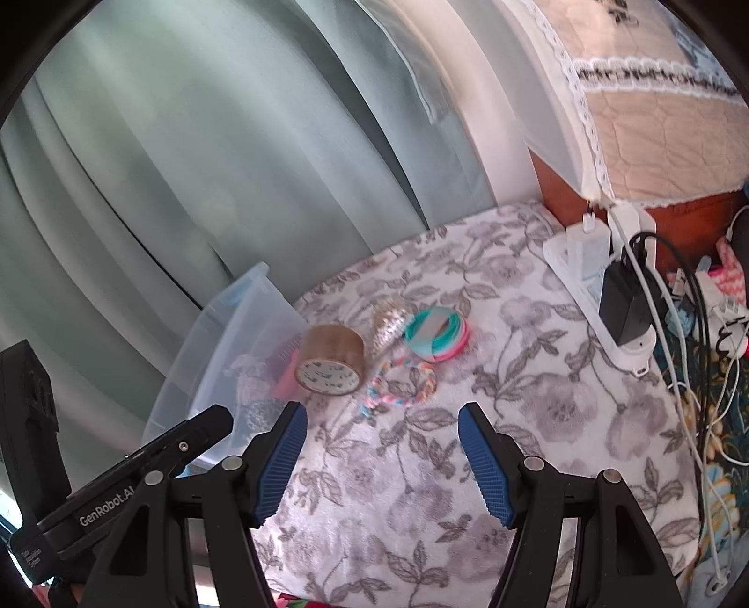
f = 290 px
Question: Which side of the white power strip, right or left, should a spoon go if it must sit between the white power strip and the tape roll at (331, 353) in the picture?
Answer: left

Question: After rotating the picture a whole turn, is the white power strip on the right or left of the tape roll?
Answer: right

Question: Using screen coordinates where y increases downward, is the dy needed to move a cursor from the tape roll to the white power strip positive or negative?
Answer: negative

